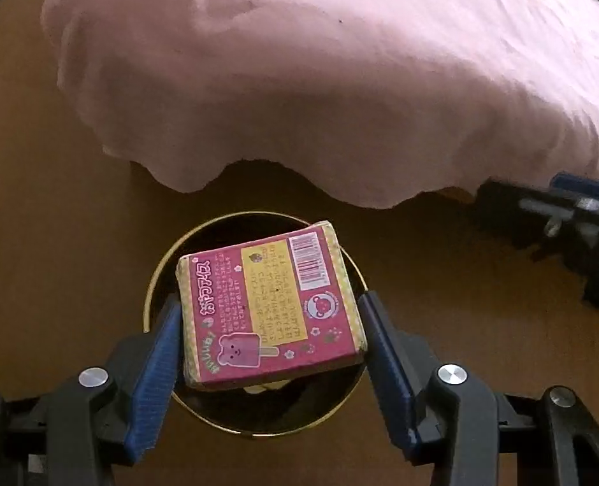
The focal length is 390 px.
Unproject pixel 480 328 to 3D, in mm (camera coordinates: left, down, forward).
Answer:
(-379, 184, 744)

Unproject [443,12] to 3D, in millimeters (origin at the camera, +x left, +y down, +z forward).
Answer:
(-193, -288, 415)

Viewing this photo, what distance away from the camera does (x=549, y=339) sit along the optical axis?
0.797 m

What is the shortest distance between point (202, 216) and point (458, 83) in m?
0.465

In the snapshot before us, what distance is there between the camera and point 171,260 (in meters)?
0.388

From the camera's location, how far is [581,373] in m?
0.801

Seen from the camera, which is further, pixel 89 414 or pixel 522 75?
pixel 522 75

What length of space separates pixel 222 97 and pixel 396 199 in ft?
0.843

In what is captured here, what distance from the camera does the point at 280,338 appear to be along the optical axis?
0.337 feet

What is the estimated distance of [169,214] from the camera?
2.099ft

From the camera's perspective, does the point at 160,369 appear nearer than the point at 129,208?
Yes

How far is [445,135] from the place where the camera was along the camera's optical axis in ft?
1.288

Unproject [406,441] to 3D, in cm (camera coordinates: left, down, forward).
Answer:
(-2.2, 4.0, 7.0)

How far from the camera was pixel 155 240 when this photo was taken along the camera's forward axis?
2.029 feet

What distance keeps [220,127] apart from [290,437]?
48.3 cm

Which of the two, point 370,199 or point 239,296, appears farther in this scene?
point 370,199

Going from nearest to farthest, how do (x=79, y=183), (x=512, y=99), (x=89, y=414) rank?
(x=89, y=414) < (x=512, y=99) < (x=79, y=183)

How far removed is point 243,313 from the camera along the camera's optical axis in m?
0.107

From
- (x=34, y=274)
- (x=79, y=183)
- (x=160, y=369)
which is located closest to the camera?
(x=160, y=369)

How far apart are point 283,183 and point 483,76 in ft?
1.434

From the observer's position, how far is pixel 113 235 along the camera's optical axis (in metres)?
0.598

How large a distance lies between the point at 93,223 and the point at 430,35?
573 millimetres

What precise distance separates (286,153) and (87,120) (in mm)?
253
